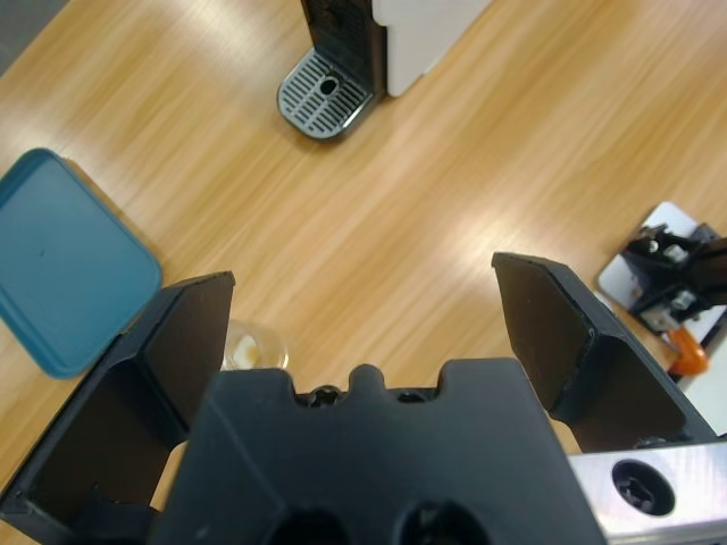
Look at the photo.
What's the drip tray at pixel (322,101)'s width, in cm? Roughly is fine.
8 centimeters
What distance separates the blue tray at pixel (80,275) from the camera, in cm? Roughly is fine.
37 centimeters
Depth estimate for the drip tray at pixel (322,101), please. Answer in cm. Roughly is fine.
34 centimeters
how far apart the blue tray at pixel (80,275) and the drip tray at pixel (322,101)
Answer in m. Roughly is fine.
0.32 meters
